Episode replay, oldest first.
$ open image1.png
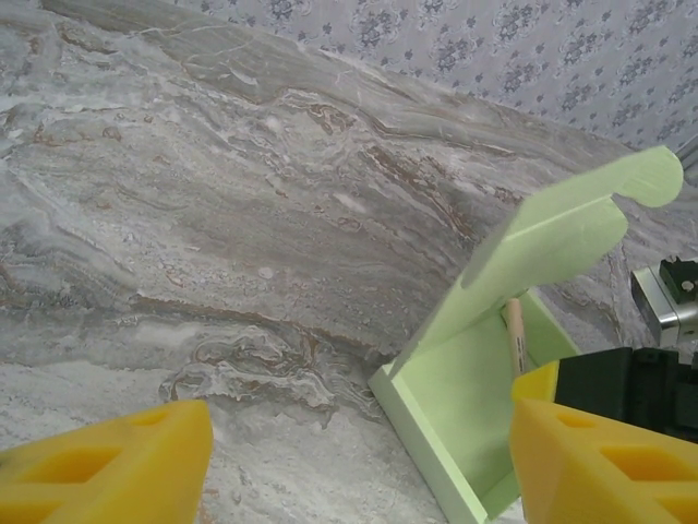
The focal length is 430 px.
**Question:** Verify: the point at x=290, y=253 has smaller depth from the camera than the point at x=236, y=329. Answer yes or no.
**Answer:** no

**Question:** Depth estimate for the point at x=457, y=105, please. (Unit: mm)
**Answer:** around 576 millimeters

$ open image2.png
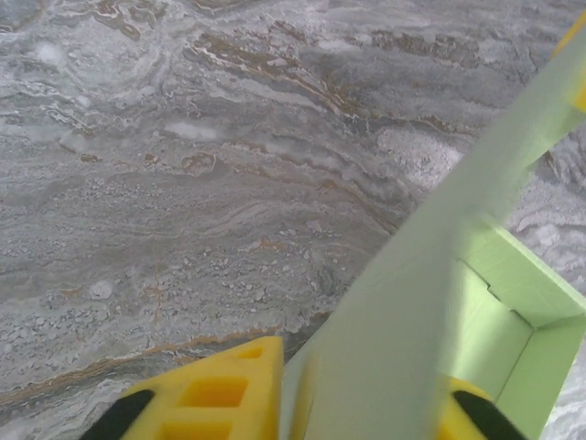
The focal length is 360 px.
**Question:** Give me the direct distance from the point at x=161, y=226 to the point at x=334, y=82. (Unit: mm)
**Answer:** around 179 millimeters

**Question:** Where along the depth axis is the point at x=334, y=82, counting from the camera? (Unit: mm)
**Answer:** around 291 millimeters

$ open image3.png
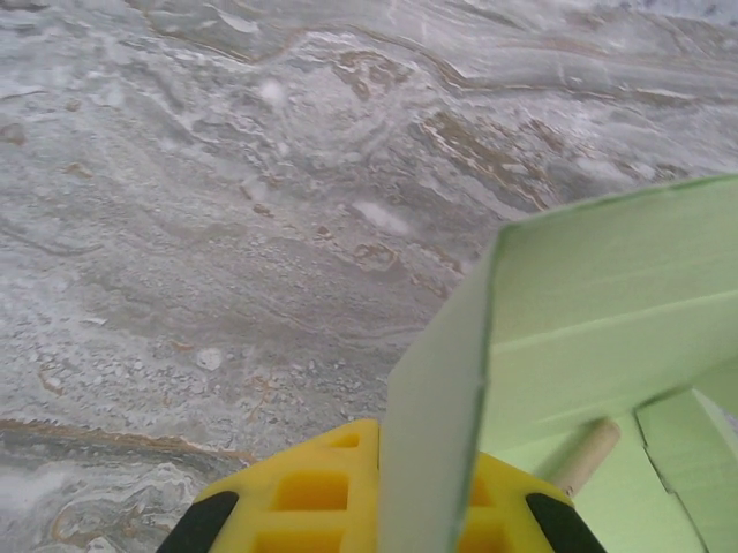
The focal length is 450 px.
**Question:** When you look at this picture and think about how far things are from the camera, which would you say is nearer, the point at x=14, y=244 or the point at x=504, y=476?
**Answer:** the point at x=504, y=476

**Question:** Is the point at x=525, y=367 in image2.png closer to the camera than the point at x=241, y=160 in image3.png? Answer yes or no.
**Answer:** yes

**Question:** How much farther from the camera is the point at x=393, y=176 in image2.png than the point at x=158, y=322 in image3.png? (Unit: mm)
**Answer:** 60 millimeters

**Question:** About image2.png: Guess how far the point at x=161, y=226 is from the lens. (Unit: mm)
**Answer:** around 208 millimeters

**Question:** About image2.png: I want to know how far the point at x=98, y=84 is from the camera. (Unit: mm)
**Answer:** around 239 millimeters

